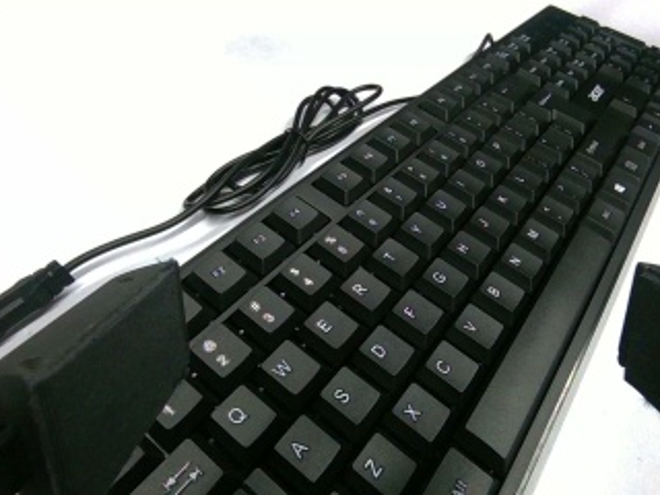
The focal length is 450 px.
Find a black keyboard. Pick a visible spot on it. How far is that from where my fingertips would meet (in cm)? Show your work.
Where the fingertips would meet: at (401, 277), depth ≈ 11.4 cm
Black keyboard: at (394, 304), depth ≈ 16.0 cm
Forward = object depth - fingertip depth = 16.0 - 11.4 = 4.6 cm
Right of the fingertips ≈ 0.2 cm
Down from the fingertips ≈ 1.3 cm
Distance = sqrt(forward^2 + right^2 + down^2) = sqrt(4.6^2 + 0.2^2 + 1.3^2) = 4.8 cm
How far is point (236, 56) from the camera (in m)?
0.287
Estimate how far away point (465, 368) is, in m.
0.143
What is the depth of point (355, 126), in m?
0.251
